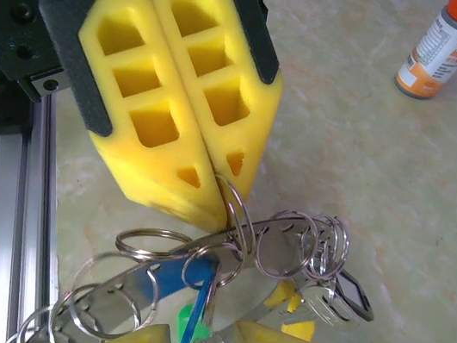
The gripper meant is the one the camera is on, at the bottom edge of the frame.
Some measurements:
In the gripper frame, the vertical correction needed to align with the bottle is 7.5 cm up.
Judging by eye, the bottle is 35.5 cm from the camera.
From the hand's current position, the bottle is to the right.
